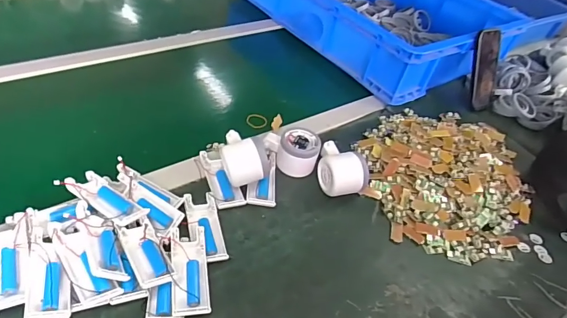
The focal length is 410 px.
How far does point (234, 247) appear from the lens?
19.37 inches

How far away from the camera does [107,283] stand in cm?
41.1

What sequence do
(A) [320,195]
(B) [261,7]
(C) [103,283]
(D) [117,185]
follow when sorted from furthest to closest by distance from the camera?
1. (B) [261,7]
2. (A) [320,195]
3. (D) [117,185]
4. (C) [103,283]

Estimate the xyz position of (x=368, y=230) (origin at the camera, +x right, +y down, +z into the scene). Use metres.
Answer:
(0.114, 0.098, 0.556)

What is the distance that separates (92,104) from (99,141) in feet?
0.282

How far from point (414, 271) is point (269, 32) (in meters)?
0.676

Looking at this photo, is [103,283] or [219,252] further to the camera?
[219,252]

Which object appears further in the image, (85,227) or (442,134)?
(442,134)

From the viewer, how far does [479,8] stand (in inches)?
37.19

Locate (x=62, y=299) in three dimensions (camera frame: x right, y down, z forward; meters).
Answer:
(-0.221, 0.140, 0.391)

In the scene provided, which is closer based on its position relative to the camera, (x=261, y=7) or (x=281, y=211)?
(x=281, y=211)

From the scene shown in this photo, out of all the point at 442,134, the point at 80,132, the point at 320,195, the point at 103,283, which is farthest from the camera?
the point at 80,132

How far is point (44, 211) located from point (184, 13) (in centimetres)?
82.3

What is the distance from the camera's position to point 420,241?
0.553m

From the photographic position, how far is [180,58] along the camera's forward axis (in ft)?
3.184

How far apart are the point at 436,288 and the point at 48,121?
79.7 centimetres

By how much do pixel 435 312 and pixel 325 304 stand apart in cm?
13.1

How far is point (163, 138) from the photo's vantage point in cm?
102.7

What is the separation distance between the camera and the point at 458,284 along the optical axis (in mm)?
522

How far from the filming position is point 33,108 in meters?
0.807

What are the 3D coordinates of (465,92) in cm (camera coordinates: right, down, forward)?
(38.1, -14.0, 87.9)

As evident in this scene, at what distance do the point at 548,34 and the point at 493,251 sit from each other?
842 millimetres

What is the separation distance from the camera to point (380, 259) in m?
0.525
